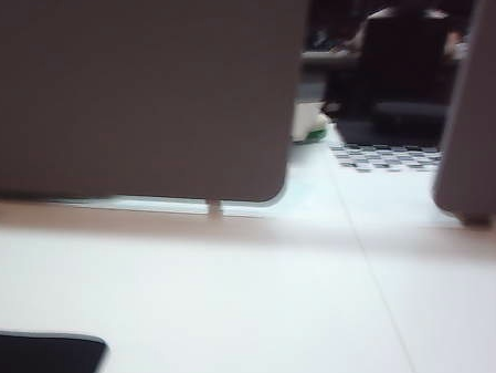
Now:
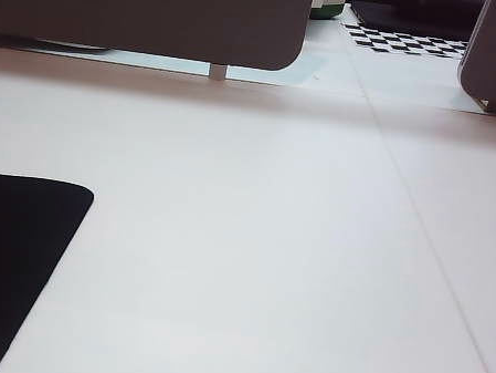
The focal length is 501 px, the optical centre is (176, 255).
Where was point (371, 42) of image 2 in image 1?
[354, 163]
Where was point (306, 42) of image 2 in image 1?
[295, 170]
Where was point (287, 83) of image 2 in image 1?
[278, 214]
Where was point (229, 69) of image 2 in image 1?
[224, 205]
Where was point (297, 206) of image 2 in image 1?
[290, 340]
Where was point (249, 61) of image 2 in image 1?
[241, 195]
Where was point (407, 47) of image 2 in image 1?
[387, 164]
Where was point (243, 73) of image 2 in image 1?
[237, 209]
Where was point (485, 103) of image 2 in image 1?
[463, 215]
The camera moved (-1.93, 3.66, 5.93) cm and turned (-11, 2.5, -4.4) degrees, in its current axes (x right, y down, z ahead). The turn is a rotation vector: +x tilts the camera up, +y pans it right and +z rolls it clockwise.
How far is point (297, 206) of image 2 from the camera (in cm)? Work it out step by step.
In image 1: (290, 340)
Lens distortion: small
Without the rotation = (290, 340) rotated by (11, -2.5, 4.4) degrees = (263, 250)
Parallax in y = 250 - 206 = 44 px
Pixels from centre = 250 - 255 = -5 px
Depth = (focal length · move down - pixels from centre · move ahead) / parallax = (501 · 3.66 - (-5) · 5.93) / 44 = (1833.66 - (-29.65)) / 44 = 1863.31 / 44 = 42.3 cm
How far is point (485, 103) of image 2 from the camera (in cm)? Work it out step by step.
In image 1: (463, 215)
Lens distortion: small
Without the rotation = (463, 215) rotated by (11, -2.5, 4.4) degrees = (449, 140)
Parallax in y = 140 - 103 = 37 px
Pixels from centre = 140 - 255 = -115 px
Depth = (focal length · move down - pixels from centre · move ahead) / parallax = (501 · 3.66 - (-115) · 5.93) / 37 = (1833.66 - (-681.95)) / 37 = 2515.61 / 37 = 68.0 cm
